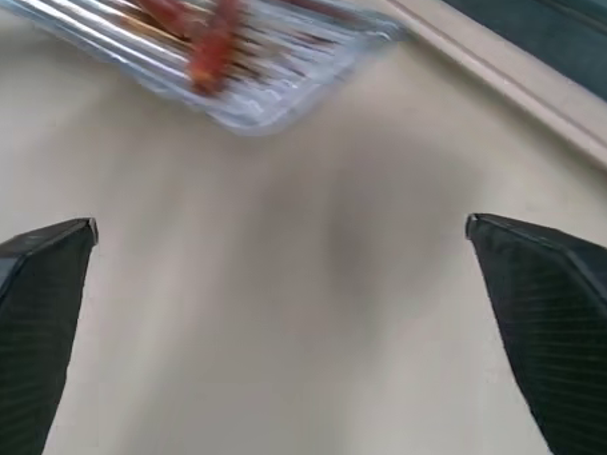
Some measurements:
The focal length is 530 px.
What's the extra depth of the spot at pixel (546, 95) beyond the spot at pixel (526, 375)?
[1] 19.8 cm
[2] 32.0 cm
Answer: [1]
Can you tell how far the spot at pixel (590, 115) is from the camera?
[1] 26.8 cm
[2] 77.9 cm
[3] 132.7 cm
[4] 45.7 cm
Answer: [1]
Along the viewing direction, how far away is the spot at pixel (559, 308)?
[1] 7.6 cm
[2] 4.1 cm
[3] 14.1 cm
Answer: [1]
Is the spot at pixel (347, 454) in front of the spot at pixel (39, 427), as seen from the camera?
[1] No
[2] Yes
Answer: [1]
Can you tell how far the spot at pixel (238, 59) is from the camera?
[1] 23.0 cm
[2] 48.7 cm
Answer: [1]
